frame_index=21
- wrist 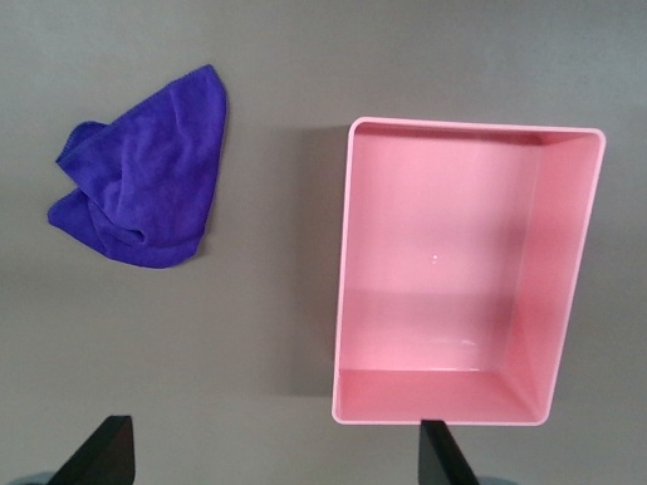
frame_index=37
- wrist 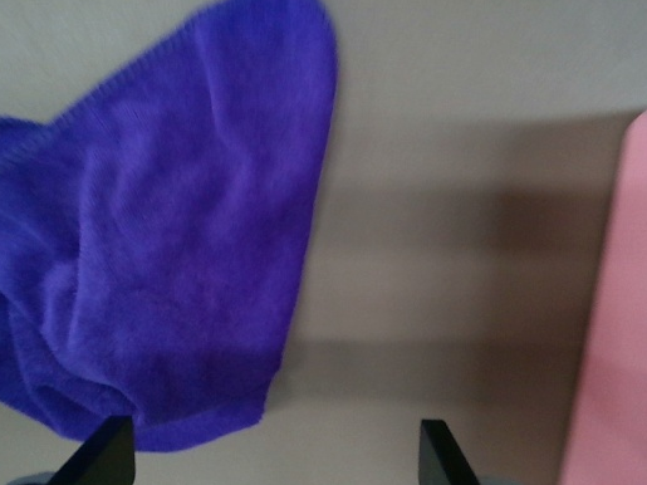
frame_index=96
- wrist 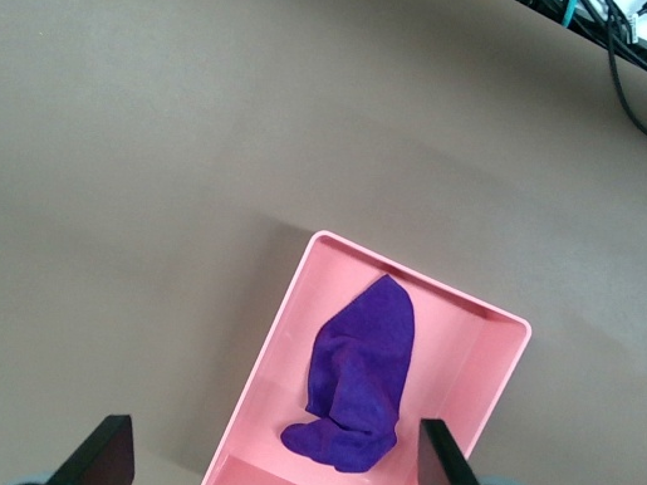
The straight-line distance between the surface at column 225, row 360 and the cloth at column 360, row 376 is 168mm.
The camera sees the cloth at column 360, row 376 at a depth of 550mm.
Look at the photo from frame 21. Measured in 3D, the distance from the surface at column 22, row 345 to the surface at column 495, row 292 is 584mm.
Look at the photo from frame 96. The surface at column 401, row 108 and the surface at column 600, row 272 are 305mm apart.
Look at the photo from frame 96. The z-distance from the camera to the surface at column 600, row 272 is 580mm.
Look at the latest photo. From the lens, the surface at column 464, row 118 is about 568mm away.
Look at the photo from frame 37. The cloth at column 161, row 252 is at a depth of 206mm.
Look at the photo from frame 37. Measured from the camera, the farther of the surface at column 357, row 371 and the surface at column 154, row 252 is the surface at column 357, row 371.
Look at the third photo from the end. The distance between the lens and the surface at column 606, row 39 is 527mm.
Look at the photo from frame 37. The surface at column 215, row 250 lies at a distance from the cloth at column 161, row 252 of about 23mm.
